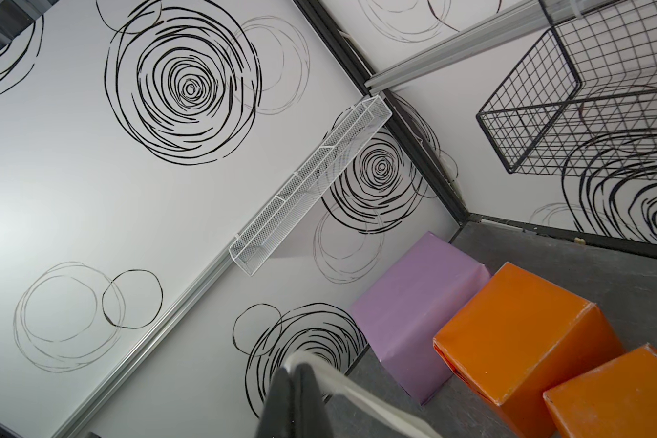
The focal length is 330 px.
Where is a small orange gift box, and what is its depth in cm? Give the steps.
Location: (527, 335)
Endpoints: (481, 397), (578, 296)
Apparent span = √((578 − 481)² + (397 − 296)²) = 140 px
Actual span ≈ 17.9 cm
Distance = focal length × actual span / apparent span = 330 × 17.9 / 140 = 42.2 cm
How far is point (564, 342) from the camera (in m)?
0.416
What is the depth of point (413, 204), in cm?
87.1
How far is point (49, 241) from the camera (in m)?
0.635
